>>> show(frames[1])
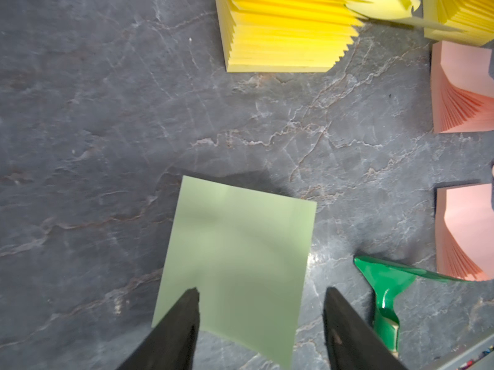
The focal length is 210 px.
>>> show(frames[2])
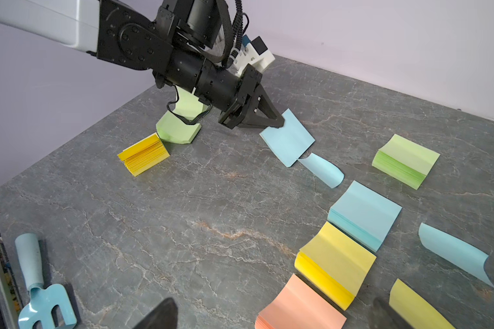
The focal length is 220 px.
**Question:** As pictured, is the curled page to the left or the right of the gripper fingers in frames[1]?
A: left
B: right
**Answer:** B

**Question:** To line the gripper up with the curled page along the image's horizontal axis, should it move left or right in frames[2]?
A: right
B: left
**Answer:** A

